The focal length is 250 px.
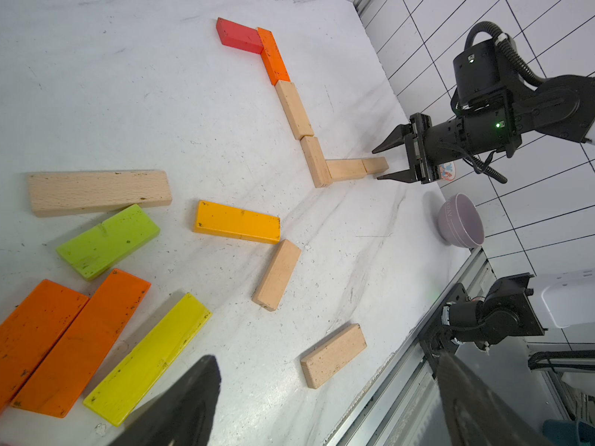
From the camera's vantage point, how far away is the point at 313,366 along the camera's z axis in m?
0.270

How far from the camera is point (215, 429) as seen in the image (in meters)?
0.222

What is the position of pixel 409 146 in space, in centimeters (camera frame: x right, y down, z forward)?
(17.4, -11.1, 37.2)

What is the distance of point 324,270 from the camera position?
0.335 meters

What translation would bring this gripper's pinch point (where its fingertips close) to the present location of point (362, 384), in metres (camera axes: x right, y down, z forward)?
(0.073, 0.140, 0.216)

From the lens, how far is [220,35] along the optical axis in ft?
1.195

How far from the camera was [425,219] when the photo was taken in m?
0.526

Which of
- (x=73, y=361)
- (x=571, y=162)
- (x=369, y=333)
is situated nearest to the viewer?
(x=73, y=361)

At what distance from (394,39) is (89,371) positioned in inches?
32.89

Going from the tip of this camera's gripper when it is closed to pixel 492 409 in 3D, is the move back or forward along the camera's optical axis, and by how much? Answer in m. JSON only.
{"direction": "back", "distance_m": 0.033}

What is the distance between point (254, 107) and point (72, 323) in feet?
0.957

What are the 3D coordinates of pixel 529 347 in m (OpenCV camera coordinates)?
(0.595, 0.300, 0.584)

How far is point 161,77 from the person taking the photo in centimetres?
30.0

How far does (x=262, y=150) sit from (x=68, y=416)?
287 mm

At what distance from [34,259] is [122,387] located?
0.351ft

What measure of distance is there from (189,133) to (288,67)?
231 mm

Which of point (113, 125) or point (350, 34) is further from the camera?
point (350, 34)

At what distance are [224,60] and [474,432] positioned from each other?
0.424 m

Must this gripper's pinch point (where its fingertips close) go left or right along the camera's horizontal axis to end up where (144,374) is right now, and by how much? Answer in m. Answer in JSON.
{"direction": "left", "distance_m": 0.123}

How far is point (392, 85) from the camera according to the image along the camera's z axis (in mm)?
690

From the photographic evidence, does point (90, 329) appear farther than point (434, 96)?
No

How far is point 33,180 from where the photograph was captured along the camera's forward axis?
20.7 centimetres

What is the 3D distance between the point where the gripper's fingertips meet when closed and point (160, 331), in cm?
17.1

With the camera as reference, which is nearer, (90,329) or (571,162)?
(90,329)

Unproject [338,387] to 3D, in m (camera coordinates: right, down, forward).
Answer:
(0.050, 0.182, 0.292)

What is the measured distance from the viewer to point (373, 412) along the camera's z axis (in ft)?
1.004

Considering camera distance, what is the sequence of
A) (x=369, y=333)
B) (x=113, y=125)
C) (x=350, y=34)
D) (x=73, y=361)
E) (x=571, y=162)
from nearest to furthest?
(x=73, y=361)
(x=113, y=125)
(x=369, y=333)
(x=571, y=162)
(x=350, y=34)
